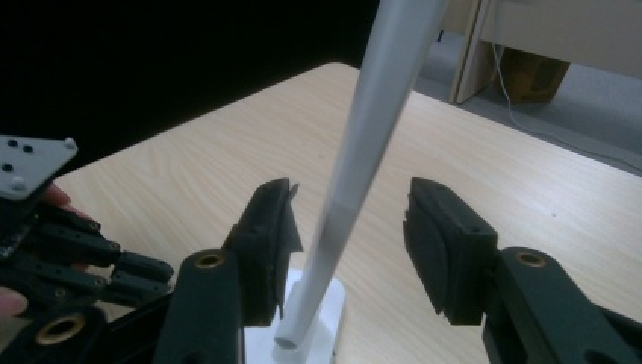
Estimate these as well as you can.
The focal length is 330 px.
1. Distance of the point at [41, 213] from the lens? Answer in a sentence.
The point at [41, 213] lies at roughly 225 millimetres from the camera.
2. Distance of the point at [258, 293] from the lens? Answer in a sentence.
The point at [258, 293] lies at roughly 72 millimetres from the camera.
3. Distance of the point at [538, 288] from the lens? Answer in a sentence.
The point at [538, 288] lies at roughly 57 millimetres from the camera.
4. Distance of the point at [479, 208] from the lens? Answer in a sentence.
The point at [479, 208] lies at roughly 316 millimetres from the camera.
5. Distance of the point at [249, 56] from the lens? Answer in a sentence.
The point at [249, 56] lies at roughly 816 millimetres from the camera.
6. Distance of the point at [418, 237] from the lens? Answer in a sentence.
The point at [418, 237] lies at roughly 89 millimetres from the camera.
